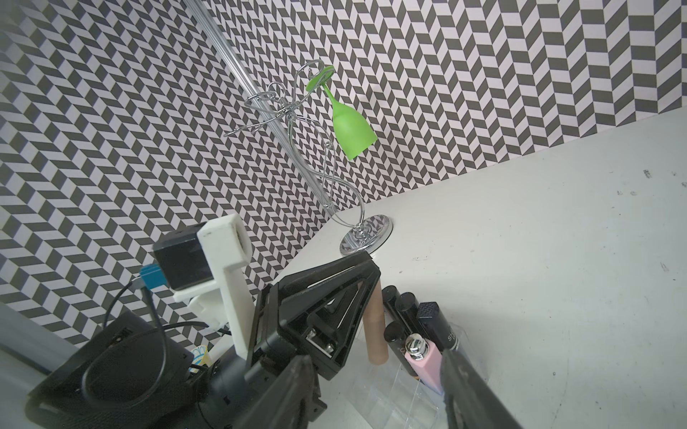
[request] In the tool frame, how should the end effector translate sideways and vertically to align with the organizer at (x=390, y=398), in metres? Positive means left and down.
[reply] -0.028, 0.185
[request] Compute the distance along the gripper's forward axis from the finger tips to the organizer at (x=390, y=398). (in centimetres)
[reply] 9.2
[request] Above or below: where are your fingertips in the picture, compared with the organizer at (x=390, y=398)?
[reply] above
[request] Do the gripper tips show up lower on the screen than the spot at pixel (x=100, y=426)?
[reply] no
